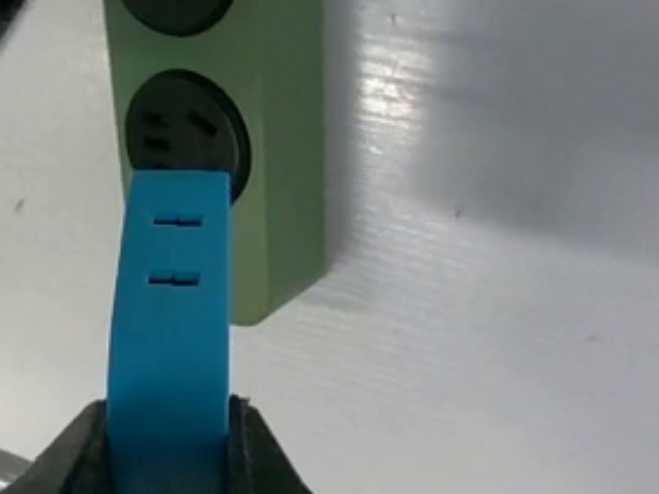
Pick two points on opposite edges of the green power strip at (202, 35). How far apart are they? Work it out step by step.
Real size: about 5.2 cm
Edges: (109, 37), (322, 34)
Size in the image = sqrt((322 - 109)^2 + (37 - 34)^2) = 213 px
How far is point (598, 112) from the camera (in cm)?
20.8
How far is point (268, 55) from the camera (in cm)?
21.5
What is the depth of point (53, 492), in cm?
10.5
